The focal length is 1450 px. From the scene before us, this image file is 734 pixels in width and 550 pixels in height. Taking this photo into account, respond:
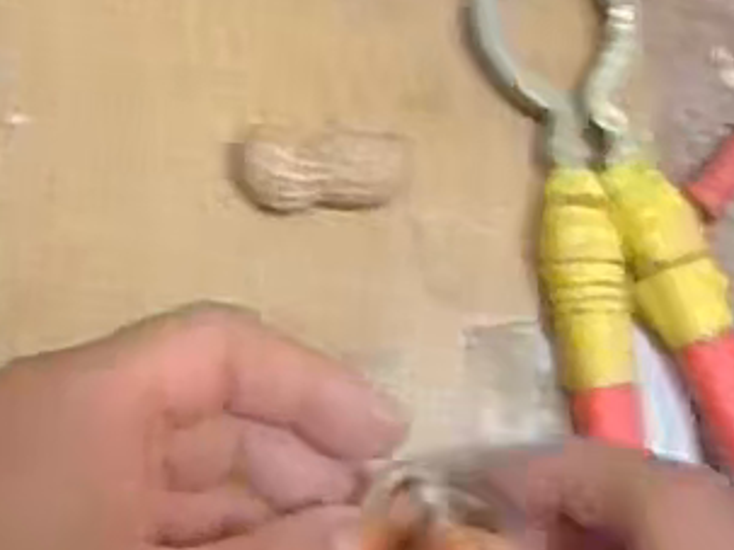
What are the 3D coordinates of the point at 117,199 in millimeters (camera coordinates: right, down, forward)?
(-59, -18, 344)

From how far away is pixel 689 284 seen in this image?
33.1 cm

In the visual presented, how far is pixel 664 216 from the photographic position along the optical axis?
1.094ft

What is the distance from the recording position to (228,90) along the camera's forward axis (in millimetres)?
348

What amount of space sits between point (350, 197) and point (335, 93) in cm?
3.2

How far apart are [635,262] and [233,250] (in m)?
0.09

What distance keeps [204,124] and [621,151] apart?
0.324 ft

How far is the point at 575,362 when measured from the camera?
12.97 inches

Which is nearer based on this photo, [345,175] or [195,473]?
[195,473]

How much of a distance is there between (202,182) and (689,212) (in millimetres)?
114

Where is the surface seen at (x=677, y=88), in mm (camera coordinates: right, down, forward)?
(79, -48, 371)

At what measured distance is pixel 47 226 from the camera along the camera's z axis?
33.9cm

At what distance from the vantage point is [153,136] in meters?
0.35

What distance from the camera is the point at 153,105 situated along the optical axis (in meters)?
0.35

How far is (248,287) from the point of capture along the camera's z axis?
1.133 feet

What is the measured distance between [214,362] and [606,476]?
7.8 centimetres

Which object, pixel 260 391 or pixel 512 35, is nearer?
pixel 260 391

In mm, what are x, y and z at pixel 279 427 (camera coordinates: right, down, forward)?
(-18, 31, 299)

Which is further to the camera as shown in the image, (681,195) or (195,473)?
(681,195)

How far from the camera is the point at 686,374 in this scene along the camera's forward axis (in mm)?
334

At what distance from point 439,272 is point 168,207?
2.61 inches
